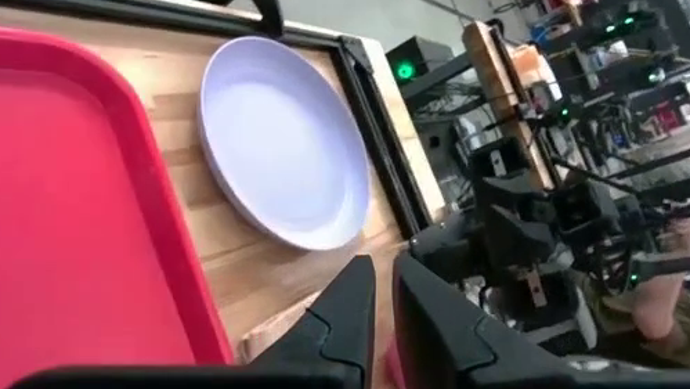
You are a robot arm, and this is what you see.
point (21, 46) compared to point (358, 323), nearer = point (358, 323)
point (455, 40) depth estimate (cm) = 455
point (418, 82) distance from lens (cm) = 179
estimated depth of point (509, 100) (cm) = 162
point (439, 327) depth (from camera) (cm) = 7
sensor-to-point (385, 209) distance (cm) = 67
